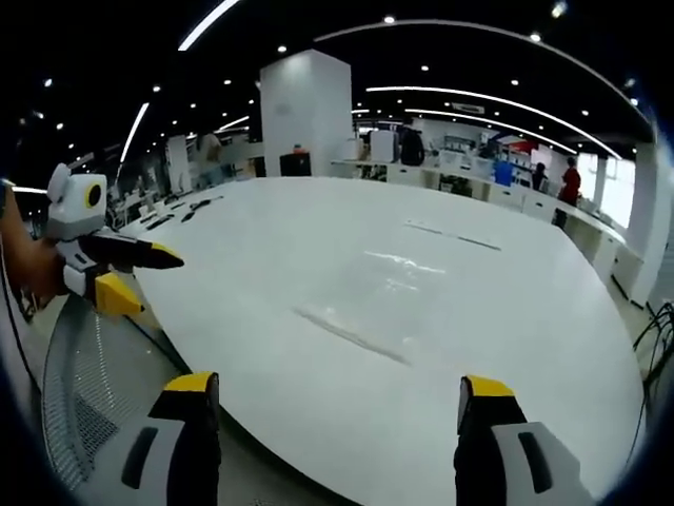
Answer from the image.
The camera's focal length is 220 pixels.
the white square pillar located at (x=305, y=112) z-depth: 232 cm
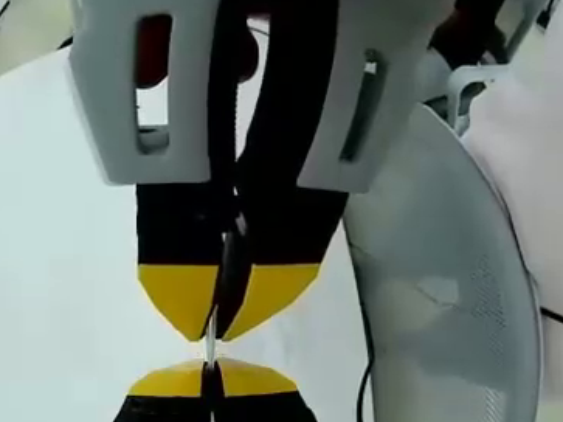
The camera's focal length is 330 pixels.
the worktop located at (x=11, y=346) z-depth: 32 cm
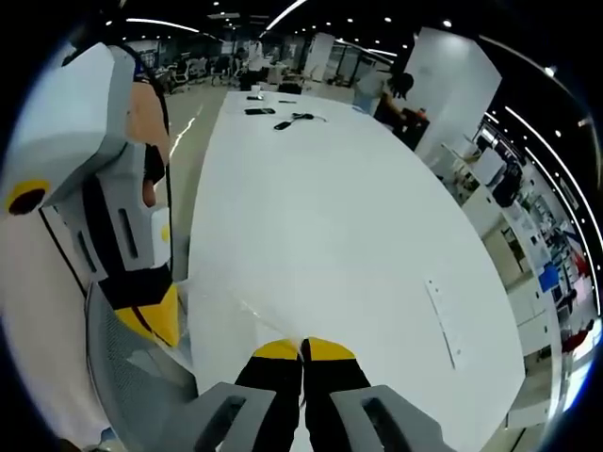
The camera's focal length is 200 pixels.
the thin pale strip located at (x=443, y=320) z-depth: 41 cm
